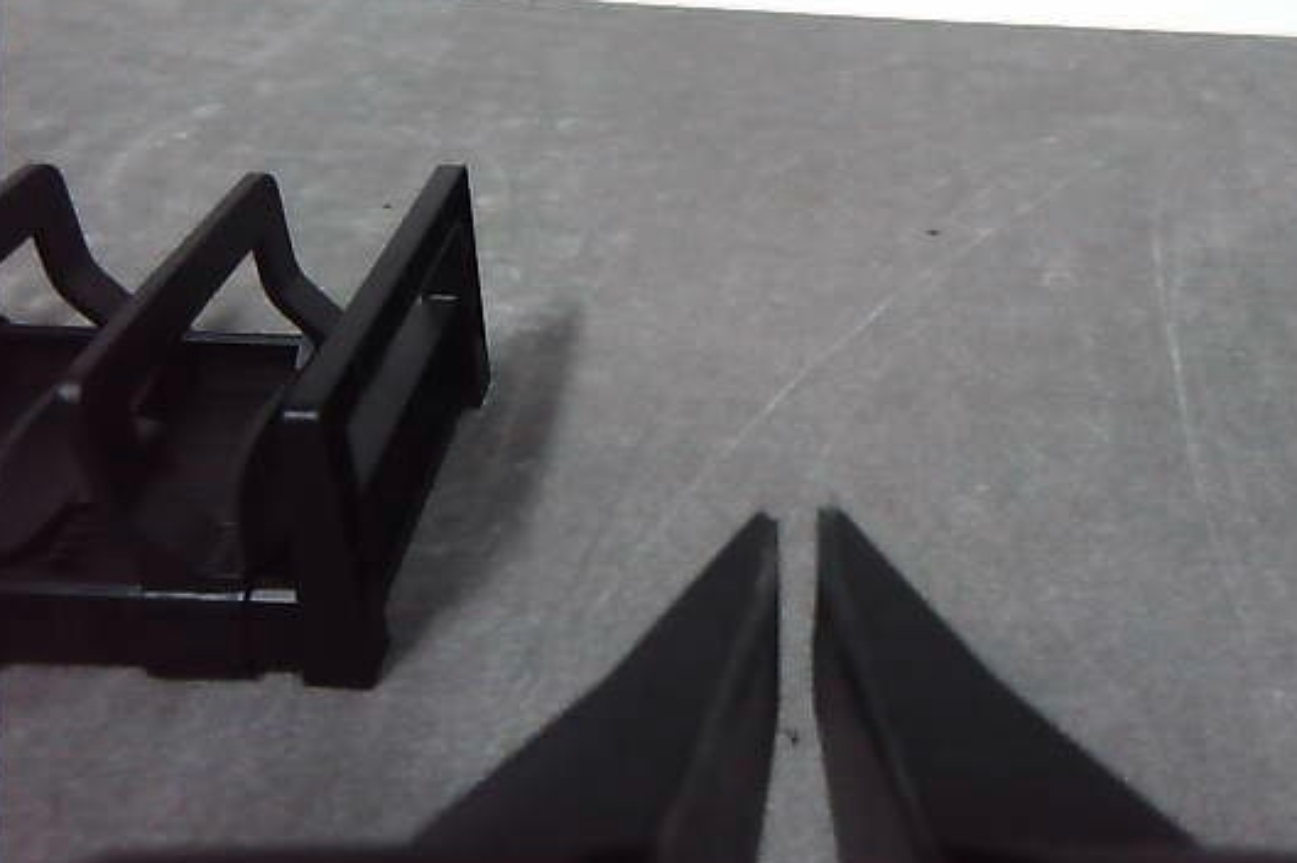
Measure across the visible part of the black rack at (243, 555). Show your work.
True size ≈ 12.5 cm
Edge pixels: (236, 674), (239, 184)
Size in the image = √((239 - 236)² + (674 - 184)²) = 490 px
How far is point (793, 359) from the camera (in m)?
0.38
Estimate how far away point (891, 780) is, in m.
0.07
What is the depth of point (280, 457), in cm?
24.2
